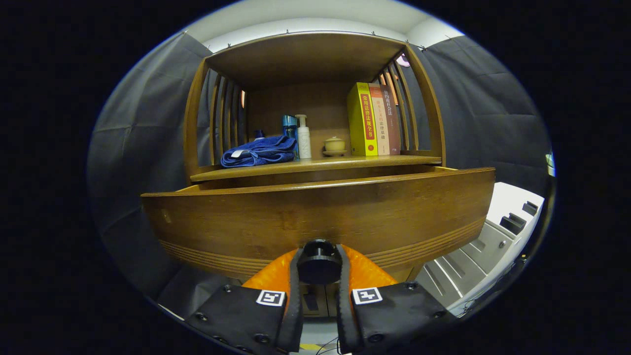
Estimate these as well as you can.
* **point (369, 96) vs the folded blue cloth at (259, 152) farther:** point (369, 96)
* **the white pump bottle at (303, 138) distance to camera:** 57 centimeters
* **measured distance the tabletop at (394, 159) to the white pump bottle at (303, 138):** 38 centimeters
* **point (403, 190) range from camera:** 14 centimeters
* **the round black knob at (319, 261) range from camera:** 11 centimeters
* **the small lidded cup at (335, 144)-the tabletop at (394, 159) closer to camera:** the tabletop
* **depth of point (205, 256):** 15 centimeters
* **line length the small lidded cup at (335, 144) to point (386, 219):** 44 centimeters
